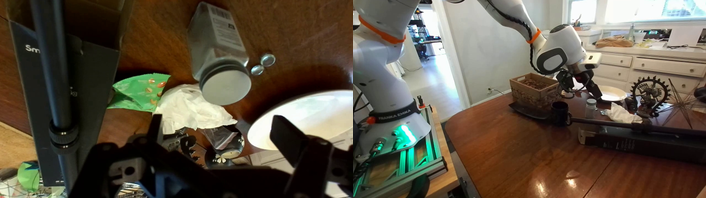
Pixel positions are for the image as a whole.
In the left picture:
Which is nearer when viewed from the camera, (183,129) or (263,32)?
(263,32)

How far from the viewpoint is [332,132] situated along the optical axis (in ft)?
1.428

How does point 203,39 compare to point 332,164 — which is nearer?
point 332,164

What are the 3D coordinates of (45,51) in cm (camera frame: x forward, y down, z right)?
(14.9, -3.5, -9.8)

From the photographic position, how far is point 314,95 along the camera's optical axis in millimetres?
320

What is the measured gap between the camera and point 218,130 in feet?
1.231

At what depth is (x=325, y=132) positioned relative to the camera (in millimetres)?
443

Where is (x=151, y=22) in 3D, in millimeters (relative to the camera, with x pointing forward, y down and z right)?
(237, -91, -31)

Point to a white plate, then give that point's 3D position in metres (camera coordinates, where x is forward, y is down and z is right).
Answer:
(325, 113), at (0.402, 0.026, 0.292)

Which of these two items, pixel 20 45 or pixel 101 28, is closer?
pixel 20 45

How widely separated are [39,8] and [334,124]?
0.517 meters

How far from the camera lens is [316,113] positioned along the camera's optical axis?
1.328 ft

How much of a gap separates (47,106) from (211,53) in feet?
0.656

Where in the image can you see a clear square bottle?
(216, 35)

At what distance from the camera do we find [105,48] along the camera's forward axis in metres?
0.183

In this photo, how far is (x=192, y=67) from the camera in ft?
0.654

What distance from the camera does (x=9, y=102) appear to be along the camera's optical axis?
0.334 meters

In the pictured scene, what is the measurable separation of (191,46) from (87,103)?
141 mm

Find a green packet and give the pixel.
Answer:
(139,92)

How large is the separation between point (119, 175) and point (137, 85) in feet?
0.641
